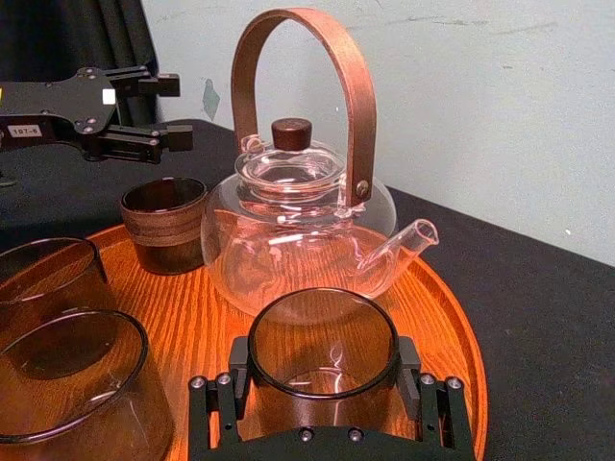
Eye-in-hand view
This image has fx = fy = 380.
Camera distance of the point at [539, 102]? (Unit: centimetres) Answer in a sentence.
The point at [539, 102] appears at a camera distance of 31.3 centimetres.
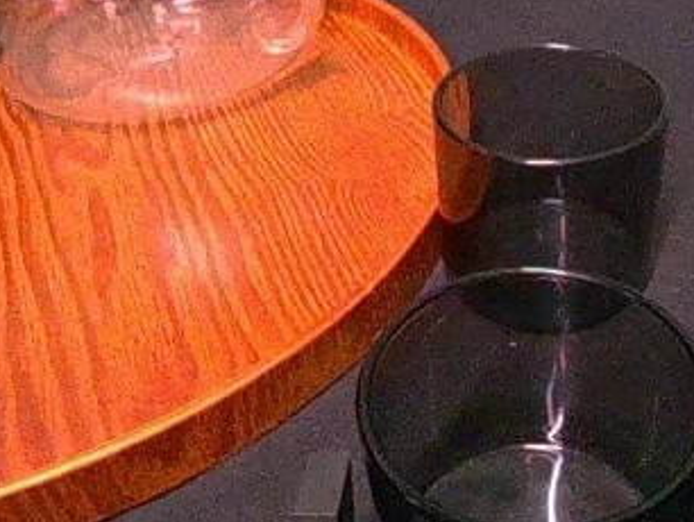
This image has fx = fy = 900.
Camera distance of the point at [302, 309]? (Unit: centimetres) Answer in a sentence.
The point at [302, 309] appears at a camera distance of 26.3 centimetres.
